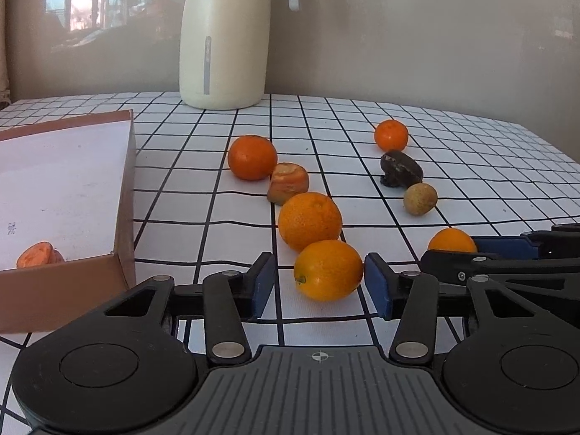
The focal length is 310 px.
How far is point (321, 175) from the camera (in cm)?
29.2
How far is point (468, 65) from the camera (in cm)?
57.3
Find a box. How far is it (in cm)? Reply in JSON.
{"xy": [59, 179], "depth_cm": 21.3}
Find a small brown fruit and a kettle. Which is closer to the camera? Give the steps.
Small brown fruit: at (421, 198), depth ≈ 23.9 cm
Kettle: at (224, 49), depth ≈ 37.3 cm
Depths: 23.9 < 37.3
Closer: small brown fruit
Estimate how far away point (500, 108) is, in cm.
63.4
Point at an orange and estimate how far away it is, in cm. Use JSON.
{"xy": [328, 268], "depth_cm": 14.2}
